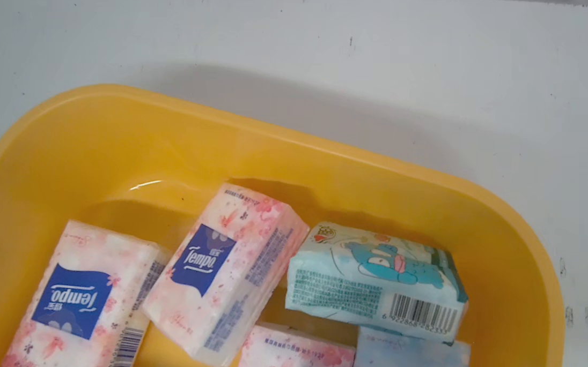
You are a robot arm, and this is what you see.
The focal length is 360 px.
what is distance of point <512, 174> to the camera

22.4 centimetres.

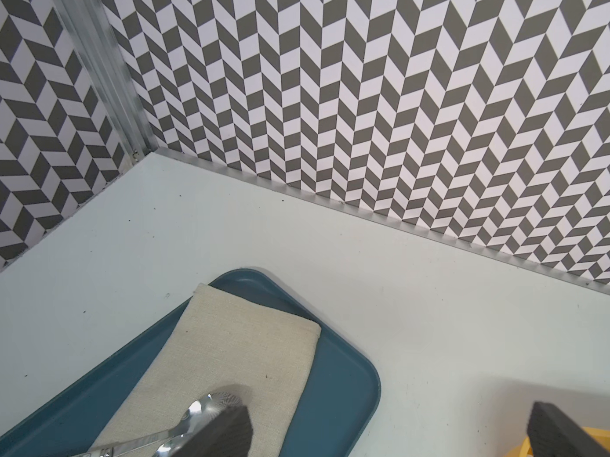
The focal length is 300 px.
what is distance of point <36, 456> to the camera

28.6 centimetres.

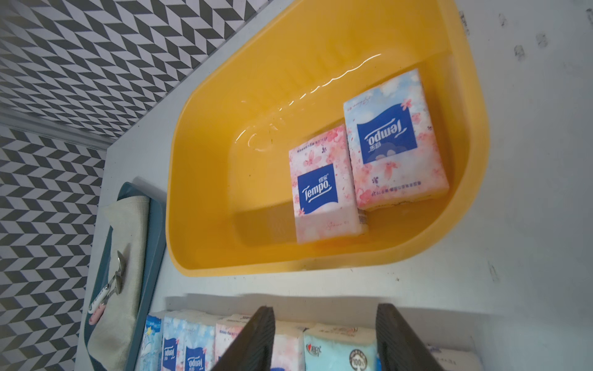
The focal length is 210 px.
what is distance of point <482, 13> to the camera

14.1 centimetres.

